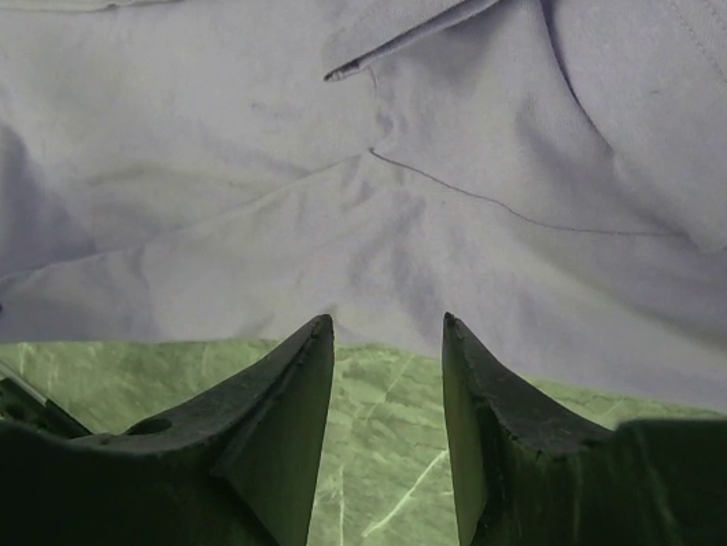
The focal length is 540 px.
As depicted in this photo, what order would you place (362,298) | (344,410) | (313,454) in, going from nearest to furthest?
(313,454)
(362,298)
(344,410)

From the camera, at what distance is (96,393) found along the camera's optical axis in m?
0.48

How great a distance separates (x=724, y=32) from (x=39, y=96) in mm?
402

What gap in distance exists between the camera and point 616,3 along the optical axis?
0.467 ft

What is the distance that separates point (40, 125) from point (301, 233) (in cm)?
24.1

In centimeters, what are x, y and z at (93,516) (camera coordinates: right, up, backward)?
(-2.2, -2.0, -4.6)

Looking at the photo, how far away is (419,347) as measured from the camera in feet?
0.81

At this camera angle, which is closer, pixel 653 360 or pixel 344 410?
pixel 653 360

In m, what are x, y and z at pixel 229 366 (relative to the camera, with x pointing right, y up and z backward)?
(-0.084, -0.059, -0.350)

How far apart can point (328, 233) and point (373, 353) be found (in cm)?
6.3

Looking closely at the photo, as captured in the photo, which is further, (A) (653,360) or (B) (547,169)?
(A) (653,360)

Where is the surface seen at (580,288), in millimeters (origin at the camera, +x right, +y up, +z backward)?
(80, -6, -194)

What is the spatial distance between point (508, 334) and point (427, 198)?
65 mm

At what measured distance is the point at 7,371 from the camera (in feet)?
1.97

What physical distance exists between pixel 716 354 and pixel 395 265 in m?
0.13

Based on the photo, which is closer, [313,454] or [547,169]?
[313,454]

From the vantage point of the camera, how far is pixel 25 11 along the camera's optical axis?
354mm

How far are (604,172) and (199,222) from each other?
228mm

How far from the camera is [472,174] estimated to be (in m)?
0.20

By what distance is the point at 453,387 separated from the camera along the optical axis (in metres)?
0.11

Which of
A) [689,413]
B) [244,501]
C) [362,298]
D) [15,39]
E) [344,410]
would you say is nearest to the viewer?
[244,501]

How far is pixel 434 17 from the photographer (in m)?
0.16

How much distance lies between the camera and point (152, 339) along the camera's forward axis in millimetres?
377
